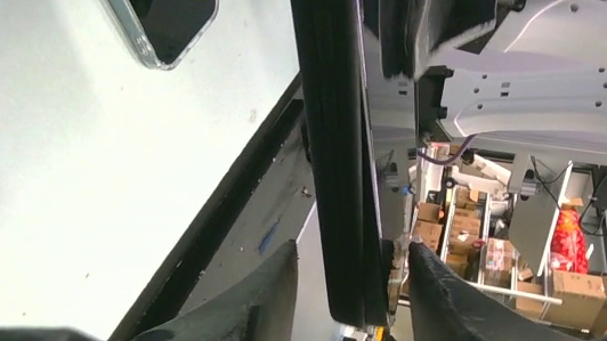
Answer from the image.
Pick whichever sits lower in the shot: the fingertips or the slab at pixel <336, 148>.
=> the fingertips
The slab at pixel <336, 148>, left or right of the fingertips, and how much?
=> left by 3 millimeters
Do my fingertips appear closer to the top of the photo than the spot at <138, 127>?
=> no
